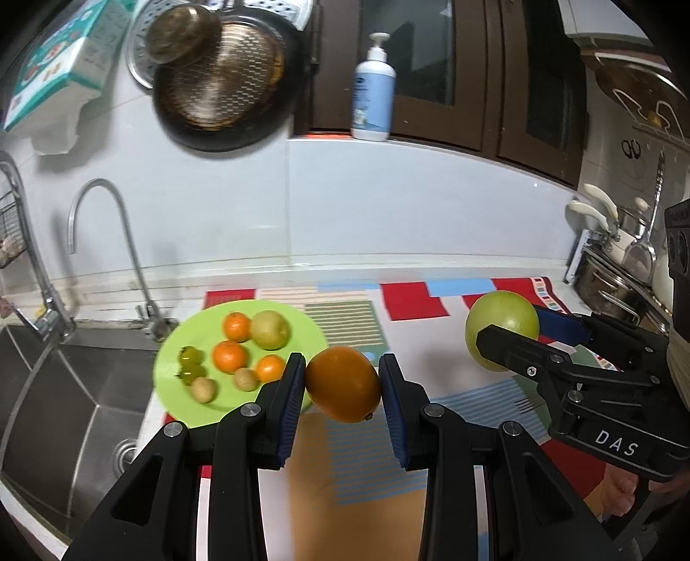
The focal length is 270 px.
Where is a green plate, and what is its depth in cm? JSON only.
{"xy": [202, 332], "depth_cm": 32.7}
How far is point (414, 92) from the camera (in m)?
0.363
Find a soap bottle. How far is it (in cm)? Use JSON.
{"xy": [374, 77], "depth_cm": 28.6}
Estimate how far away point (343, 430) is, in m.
0.240
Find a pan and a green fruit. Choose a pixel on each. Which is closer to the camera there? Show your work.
Pan: at (224, 100), depth ≈ 23.9 cm
Green fruit: at (269, 326), depth ≈ 30.3 cm
Comparison: 23.9 < 30.3
Closer: pan
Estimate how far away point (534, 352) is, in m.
0.098
